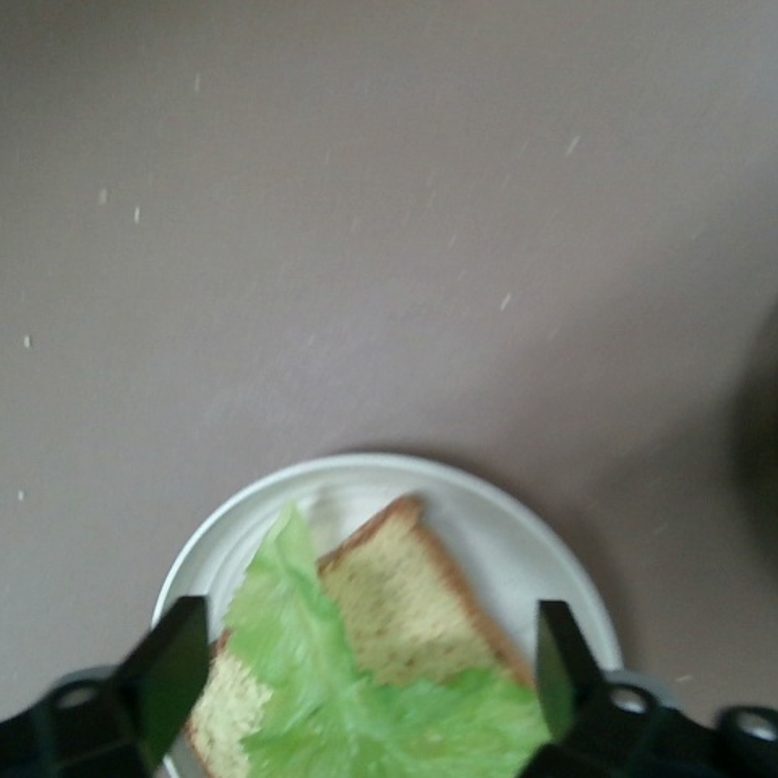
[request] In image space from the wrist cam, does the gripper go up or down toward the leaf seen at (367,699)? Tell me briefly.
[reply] In the picture, down.
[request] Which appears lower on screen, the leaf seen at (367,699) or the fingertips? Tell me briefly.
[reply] In the picture, the leaf seen at (367,699) appears lower than the fingertips.
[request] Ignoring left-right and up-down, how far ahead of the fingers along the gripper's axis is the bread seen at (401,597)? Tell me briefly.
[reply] Approximately 88 millimeters.
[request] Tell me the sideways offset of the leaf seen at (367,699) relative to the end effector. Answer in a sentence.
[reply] It comes to 9 millimeters left.
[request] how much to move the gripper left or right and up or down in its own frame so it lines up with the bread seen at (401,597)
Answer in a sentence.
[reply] It's 4 millimeters right and 34 millimeters down in the gripper's frame.
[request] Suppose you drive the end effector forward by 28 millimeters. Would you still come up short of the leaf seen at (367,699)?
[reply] yes
